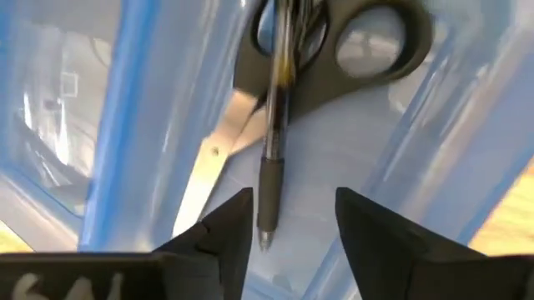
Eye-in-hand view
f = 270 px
To get the tool pointing straight at the dark pen at x=274, y=142, which way do I go and by how much? (in meters)
Left by 0.008 m and up by 0.016 m.
Along the approach direction, how far is the dark pen at x=274, y=142 past the fingertips? (in meters)
0.020 m.
